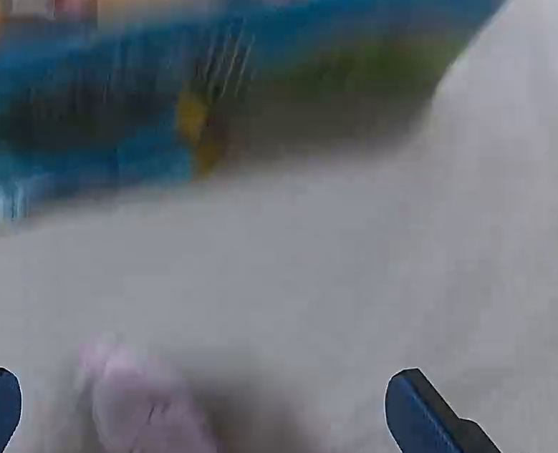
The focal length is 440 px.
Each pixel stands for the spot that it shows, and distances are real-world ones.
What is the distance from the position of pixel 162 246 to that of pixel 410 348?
0.144 meters

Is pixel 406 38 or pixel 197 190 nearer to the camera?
pixel 406 38

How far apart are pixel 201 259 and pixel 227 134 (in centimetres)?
6.8

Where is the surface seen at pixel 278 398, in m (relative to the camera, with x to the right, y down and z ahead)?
(0.002, 0.090, 0.222)

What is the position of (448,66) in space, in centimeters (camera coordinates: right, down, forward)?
(9.5, -8.7, 22.0)

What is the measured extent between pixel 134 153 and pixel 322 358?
0.147m

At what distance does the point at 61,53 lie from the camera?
0.466ft

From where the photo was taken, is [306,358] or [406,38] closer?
[406,38]

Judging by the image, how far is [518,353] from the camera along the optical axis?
22.2 cm

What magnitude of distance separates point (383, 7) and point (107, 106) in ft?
0.459

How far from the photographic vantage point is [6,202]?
0.223 metres

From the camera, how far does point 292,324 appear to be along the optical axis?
0.742 feet

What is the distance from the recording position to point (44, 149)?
0.714ft

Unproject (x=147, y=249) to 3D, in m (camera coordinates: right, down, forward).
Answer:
(-0.070, 0.012, 0.230)

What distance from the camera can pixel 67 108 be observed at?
196 mm

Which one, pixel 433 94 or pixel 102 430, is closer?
pixel 102 430

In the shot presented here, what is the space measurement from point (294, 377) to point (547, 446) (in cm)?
17.6

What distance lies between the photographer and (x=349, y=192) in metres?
0.233

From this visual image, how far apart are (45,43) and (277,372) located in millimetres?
189

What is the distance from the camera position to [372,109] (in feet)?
0.776

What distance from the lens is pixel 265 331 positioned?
0.226 meters
